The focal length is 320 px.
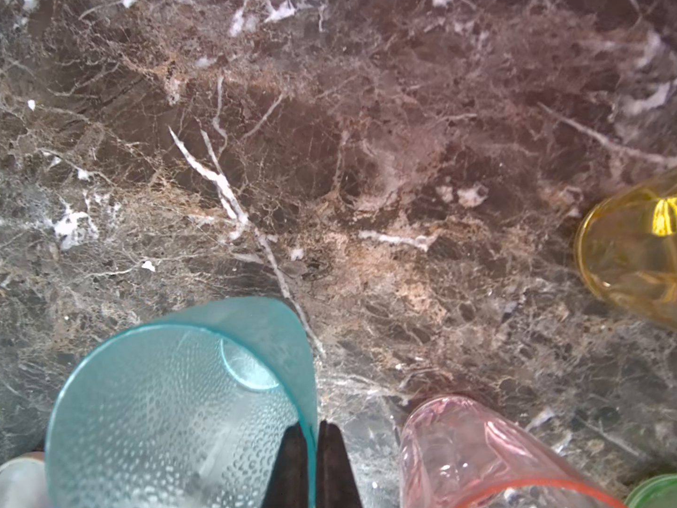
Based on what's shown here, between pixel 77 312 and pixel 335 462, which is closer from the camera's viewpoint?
pixel 335 462

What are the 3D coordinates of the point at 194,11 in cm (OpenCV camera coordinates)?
(-9.4, -14.7, 20.0)

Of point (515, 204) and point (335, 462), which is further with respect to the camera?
point (515, 204)

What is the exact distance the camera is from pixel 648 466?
0.196m

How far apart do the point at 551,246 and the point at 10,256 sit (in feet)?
1.165

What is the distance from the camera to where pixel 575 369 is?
0.645 feet

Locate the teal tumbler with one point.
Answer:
(179, 433)

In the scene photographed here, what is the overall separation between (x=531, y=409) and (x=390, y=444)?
0.279 feet

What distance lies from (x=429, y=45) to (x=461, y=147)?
0.061 meters

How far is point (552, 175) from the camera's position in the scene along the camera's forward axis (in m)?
0.198

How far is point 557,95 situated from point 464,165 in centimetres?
6.2

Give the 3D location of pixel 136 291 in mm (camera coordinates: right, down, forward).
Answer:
(-137, 24, 200)

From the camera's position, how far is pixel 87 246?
0.658 feet

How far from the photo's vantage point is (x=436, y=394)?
0.198 meters

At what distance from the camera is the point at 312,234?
0.199 metres

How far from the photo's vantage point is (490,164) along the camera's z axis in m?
0.198

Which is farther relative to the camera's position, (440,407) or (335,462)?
(440,407)

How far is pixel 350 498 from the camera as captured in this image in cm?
6.4
